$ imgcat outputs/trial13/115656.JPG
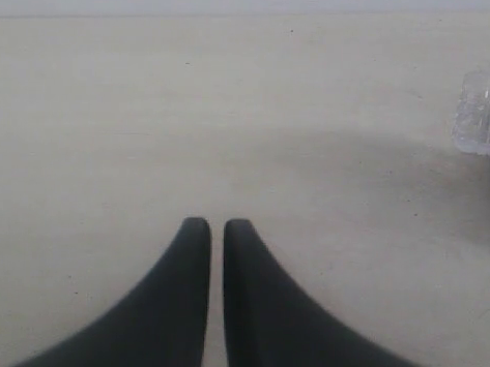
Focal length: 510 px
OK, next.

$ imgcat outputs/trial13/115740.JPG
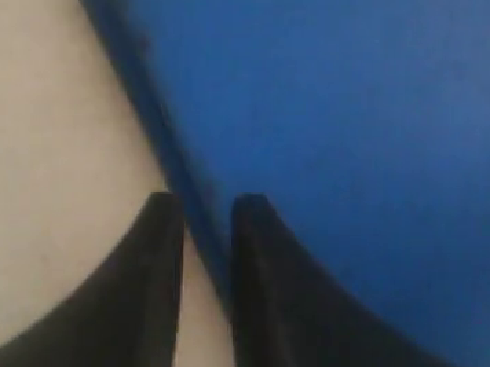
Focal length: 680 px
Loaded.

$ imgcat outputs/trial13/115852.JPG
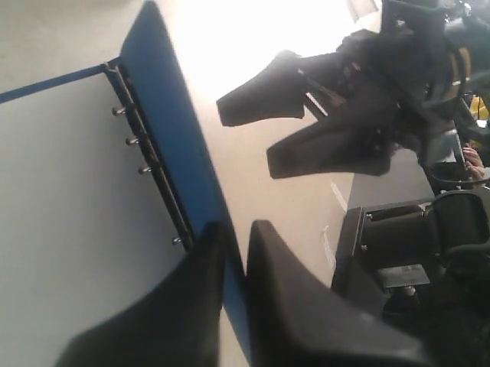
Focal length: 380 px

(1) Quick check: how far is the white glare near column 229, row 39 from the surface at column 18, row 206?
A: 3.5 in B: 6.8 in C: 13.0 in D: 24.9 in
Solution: C
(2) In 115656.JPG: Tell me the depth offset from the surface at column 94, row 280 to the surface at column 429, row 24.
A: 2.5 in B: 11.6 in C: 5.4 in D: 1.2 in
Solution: B
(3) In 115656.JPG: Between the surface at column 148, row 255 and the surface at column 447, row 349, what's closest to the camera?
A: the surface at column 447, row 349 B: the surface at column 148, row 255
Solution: A
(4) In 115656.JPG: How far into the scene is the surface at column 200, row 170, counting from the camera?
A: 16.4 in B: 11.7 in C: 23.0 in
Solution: A
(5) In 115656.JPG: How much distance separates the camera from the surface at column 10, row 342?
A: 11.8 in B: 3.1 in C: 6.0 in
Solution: A
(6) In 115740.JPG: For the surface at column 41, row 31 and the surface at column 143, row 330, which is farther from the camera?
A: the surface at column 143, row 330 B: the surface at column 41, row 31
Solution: B
